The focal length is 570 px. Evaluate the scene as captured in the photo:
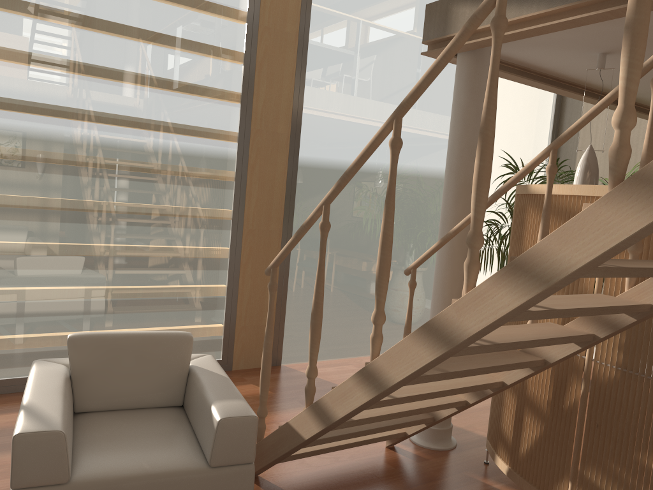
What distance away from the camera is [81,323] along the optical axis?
3.95 metres

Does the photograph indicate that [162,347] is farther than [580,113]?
No

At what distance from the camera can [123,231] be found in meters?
4.03

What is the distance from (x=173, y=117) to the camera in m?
4.13

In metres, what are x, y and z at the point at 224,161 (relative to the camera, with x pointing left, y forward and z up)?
(0.79, 4.39, 0.65)

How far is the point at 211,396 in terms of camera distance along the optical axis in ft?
8.05

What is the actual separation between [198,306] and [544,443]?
8.83ft

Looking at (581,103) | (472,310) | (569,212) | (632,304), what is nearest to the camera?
(472,310)

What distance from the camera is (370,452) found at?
11.0 ft

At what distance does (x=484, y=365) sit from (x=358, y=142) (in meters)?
3.10

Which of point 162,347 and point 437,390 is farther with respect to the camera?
point 162,347

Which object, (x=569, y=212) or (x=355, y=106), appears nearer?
(x=569, y=212)

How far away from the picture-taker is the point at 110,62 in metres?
3.85

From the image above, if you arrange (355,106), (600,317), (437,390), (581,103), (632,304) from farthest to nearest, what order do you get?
(581,103), (355,106), (437,390), (600,317), (632,304)

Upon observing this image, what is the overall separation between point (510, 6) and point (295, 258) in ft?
8.71

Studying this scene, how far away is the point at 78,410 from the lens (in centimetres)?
259

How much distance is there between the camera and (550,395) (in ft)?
8.98

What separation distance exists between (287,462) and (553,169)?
206 cm

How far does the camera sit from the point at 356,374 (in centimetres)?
217

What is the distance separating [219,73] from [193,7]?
19.2 inches

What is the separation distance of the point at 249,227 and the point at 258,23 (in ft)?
5.21

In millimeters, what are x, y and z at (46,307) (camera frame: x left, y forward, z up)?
(1886, 3815, -424)

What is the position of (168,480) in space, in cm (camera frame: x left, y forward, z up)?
(61, 217, -91)
